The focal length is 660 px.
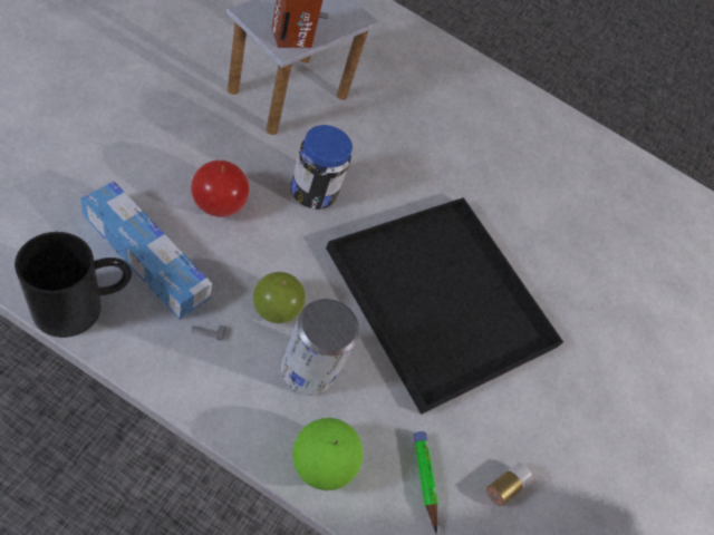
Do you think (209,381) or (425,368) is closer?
(209,381)

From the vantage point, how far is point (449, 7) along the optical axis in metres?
2.69

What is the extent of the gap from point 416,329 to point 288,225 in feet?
0.72

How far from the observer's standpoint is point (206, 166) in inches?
32.63

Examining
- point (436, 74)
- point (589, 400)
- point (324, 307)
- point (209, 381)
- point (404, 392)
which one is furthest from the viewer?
point (436, 74)

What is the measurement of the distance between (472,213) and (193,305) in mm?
419

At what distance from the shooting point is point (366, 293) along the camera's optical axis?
2.823 feet

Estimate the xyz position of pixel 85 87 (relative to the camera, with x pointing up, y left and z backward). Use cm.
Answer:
(25.1, 37.9, -92.6)

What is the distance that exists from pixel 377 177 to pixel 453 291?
207mm

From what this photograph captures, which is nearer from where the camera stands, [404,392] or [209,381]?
[209,381]

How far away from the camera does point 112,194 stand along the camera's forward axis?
2.631 feet

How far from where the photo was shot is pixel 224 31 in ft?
3.45

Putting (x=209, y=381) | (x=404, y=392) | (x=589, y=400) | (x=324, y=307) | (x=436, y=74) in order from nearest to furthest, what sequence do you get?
(x=324, y=307) < (x=209, y=381) < (x=404, y=392) < (x=589, y=400) < (x=436, y=74)

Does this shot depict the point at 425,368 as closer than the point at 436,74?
Yes

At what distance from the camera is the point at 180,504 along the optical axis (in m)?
1.48

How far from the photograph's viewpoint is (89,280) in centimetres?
68.0

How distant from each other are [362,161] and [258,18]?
9.64 inches

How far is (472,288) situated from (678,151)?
6.733 feet

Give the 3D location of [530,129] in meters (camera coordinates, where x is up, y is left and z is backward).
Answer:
(0.231, -0.291, -1.112)

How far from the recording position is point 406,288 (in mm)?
881

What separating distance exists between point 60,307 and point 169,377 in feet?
0.46

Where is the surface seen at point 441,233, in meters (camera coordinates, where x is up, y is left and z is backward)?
(0.048, -0.120, -0.944)

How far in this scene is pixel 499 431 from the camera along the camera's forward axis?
0.81 metres
